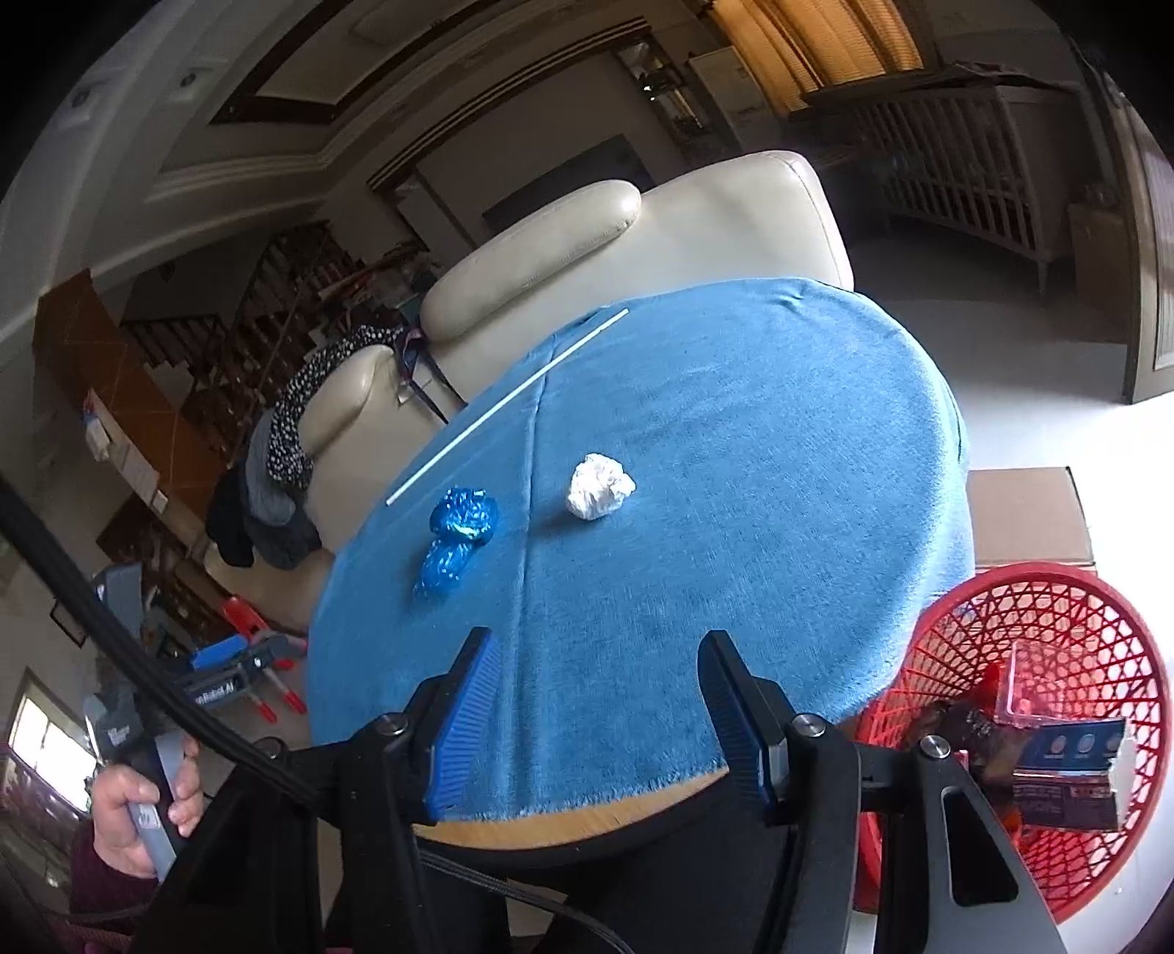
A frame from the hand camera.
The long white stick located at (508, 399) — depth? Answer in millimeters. About 779 millimeters.
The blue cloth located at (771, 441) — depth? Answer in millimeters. About 347 millimeters.
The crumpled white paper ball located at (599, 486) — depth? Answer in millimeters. About 382 millimeters.
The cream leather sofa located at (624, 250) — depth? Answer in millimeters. About 763 millimeters.
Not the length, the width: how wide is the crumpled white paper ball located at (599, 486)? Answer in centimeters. About 5.9 centimeters.
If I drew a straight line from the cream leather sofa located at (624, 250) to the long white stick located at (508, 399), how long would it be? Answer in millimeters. About 372 millimeters.
